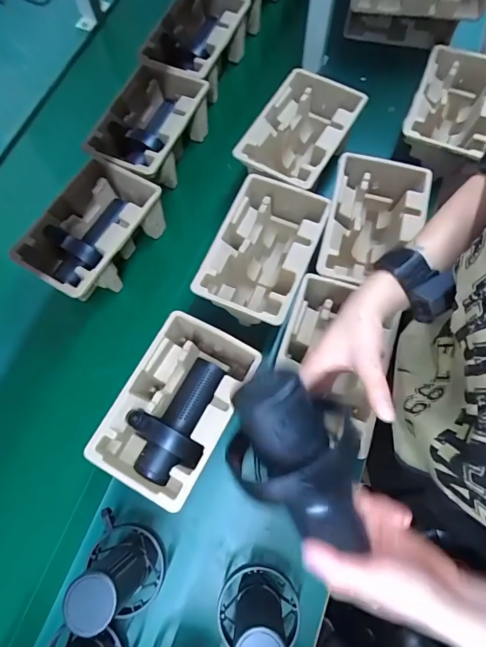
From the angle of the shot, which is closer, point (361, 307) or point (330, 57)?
point (361, 307)

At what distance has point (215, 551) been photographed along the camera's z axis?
21.20 inches

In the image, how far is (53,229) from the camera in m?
0.590

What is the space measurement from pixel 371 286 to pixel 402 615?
265 mm

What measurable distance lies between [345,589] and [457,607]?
0.267 feet

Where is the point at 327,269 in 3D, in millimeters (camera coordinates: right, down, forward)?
(122, -78, 539)

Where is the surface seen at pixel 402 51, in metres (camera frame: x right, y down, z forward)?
(0.357, -0.609, 0.835)

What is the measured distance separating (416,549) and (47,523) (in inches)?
31.98

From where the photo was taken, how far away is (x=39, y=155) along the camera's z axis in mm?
1222

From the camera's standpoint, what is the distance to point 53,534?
2.698ft

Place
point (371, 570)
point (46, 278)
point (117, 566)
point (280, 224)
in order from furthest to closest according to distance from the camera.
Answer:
1. point (280, 224)
2. point (46, 278)
3. point (117, 566)
4. point (371, 570)

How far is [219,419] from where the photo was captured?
48.3cm

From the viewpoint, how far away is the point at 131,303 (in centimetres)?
74.2

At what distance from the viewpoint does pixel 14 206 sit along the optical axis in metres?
1.318

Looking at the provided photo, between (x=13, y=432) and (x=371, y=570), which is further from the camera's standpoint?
(x=13, y=432)

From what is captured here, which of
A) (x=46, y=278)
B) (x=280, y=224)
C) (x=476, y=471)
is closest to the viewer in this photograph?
(x=476, y=471)

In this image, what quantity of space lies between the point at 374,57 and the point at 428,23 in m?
0.114

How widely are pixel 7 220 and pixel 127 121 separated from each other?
0.922 metres

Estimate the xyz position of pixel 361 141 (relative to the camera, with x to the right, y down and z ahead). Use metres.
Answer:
(0.273, -0.420, 0.861)

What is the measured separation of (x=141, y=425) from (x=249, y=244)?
0.301 metres

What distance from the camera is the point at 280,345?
0.515 meters

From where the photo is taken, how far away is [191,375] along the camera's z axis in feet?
1.787

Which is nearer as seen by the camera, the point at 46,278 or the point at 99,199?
the point at 46,278
